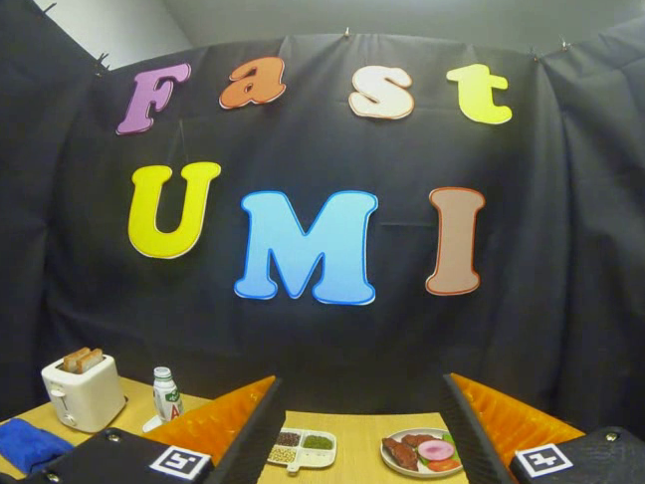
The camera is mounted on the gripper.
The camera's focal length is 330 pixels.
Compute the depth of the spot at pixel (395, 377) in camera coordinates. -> 74.6 cm
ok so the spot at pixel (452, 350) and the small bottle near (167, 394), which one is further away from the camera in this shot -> the spot at pixel (452, 350)
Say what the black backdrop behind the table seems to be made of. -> Fabric
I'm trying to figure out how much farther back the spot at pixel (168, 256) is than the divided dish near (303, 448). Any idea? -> 26.1 cm
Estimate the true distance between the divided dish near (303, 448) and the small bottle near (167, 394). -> 30.7 cm
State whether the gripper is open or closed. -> It is open.
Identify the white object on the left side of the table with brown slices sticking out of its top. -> It is a toaster with slices of bread in it.
